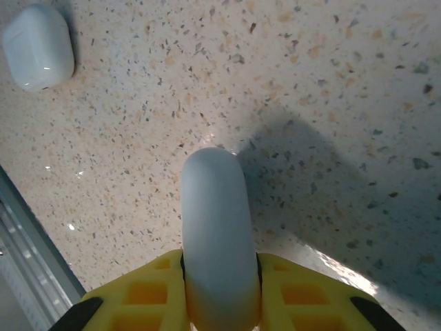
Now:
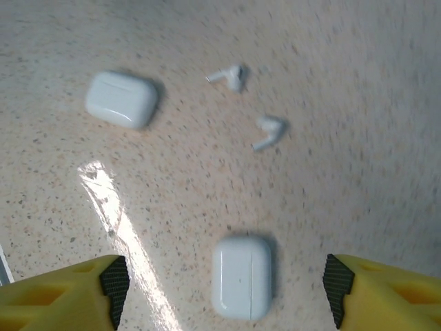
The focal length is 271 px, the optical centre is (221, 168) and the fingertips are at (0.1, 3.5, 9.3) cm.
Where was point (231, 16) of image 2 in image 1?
out of view
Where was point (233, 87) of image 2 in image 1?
out of view
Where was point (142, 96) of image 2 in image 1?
[34, 27]
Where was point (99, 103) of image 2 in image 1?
[20, 73]
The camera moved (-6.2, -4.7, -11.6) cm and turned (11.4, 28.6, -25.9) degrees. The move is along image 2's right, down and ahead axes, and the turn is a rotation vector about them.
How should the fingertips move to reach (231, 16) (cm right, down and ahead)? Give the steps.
In image 1: out of view, so can't triangulate
Depth ≈ 24.6 cm
Right of the camera = (x − centre x) × depth / focal length = (231 − 221) × 24.6 / 271 = 0.9 cm
Down from the camera = (y − centre y) × depth / focal length = (16 − 168) × 24.6 / 271 = -13.8 cm
From the fingertips = (right, down, depth) − fingertips = (0.9, -13.8, 24.6) − (0.1, 3.5, 9.3) = (0.8, -17.3, 15.3) cm
Between the fingers? no
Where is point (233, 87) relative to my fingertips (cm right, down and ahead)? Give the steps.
In image 1: out of view, so can't triangulate
Depth ≈ 22.9 cm
Right of the camera = (x − centre x) × depth / focal length = (233 − 221) × 22.9 / 271 = 1.0 cm
Down from the camera = (y − centre y) × depth / focal length = (87 − 168) × 22.9 / 271 = -6.8 cm
From the fingertips = (right, down, depth) − fingertips = (1.0, -6.8, 22.9) − (0.1, 3.5, 9.3) = (0.9, -10.3, 13.6) cm
Between the fingers? no
